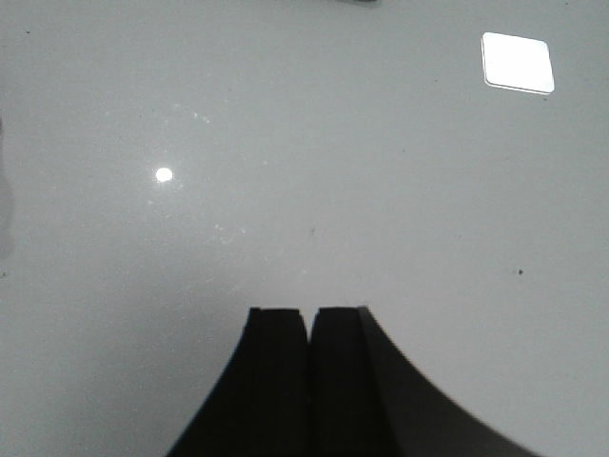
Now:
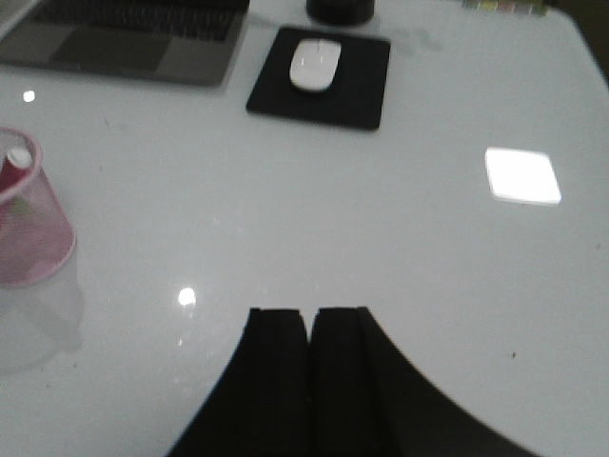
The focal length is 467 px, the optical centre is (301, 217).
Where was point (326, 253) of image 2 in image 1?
[311, 151]
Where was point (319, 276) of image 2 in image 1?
[301, 178]
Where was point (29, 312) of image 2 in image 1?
out of view
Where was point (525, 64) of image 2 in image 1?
out of view
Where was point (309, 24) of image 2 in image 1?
out of view
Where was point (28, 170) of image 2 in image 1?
out of view
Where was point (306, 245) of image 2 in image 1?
[287, 139]
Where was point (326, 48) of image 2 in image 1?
out of view
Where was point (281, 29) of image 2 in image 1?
out of view
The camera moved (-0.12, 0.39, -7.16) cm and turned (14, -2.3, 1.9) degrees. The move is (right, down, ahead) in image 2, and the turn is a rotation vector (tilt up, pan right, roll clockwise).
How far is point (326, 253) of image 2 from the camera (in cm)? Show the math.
In image 1: (311, 151)
Lens distortion: small
Corrected for the turn = (311, 151) rotated by (-14, 2.3, -1.9) degrees = (329, 265)
Shift in y = 265 - 253 = 12 px
Pixels from centre = 265 - 217 = 48 px
Depth = (focal length * move down - pixels from centre * move ahead) / shift = (467 * 0.39 - 48 * (-7.16)) / 12 = (182.13 - (-343.68)) / 12 = 525.81 / 12 = 43.8 cm
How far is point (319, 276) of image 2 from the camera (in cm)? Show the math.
In image 1: (301, 178)
Lens distortion: small
Corrected for the turn = (301, 178) rotated by (-14, 2.3, -1.9) degrees = (321, 293)
Shift in y = 293 - 276 = 17 px
Pixels from centre = 293 - 217 = 76 px
Depth = (focal length * move down - pixels from centre * move ahead) / shift = (467 * 0.39 - 76 * (-7.16)) / 17 = (182.13 - (-544.16)) / 17 = 726.29 / 17 = 42.7 cm
